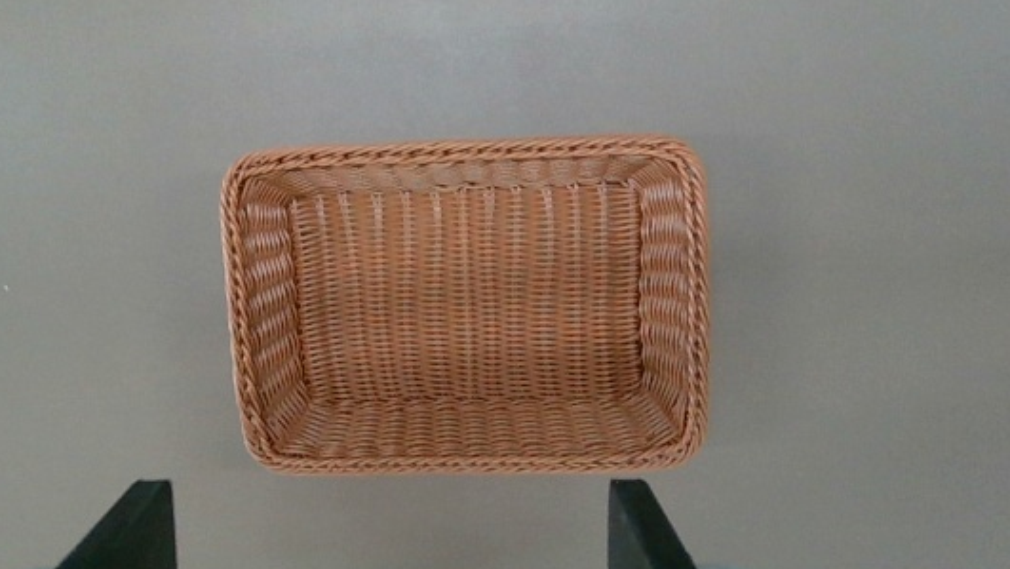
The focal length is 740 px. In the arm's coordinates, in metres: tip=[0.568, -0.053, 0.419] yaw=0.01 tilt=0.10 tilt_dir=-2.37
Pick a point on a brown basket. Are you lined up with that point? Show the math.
Brown basket: at (453, 305)
Going straight down, the gripper lands at: (463, 214)
Offset right in the image ≈ -0.009 m
Offset up in the image ≈ -0.072 m
Image right, in the arm's axes = (cos(yaw), sin(yaw)) = (cos(0.01), sin(0.01)) = (1.000, 0.010)
Image up, in the arm's axes = (-sin(yaw), cos(yaw)) = (-0.010, 1.000)
Move = offset right × image right + offset up × image up = -0.009 × (1.000, 0.010) + (-0.072) × (-0.010, 1.000) = (-0.008, -0.072) m
New position = tip + move = (0.568, -0.053) + (-0.008, -0.072) = (0.560, -0.125) m
Length of the move = √((-0.008)² + (-0.072)²) = 0.072 m
Lined up (within 0.02 m)? 0.072 ≥ 0.02, so no
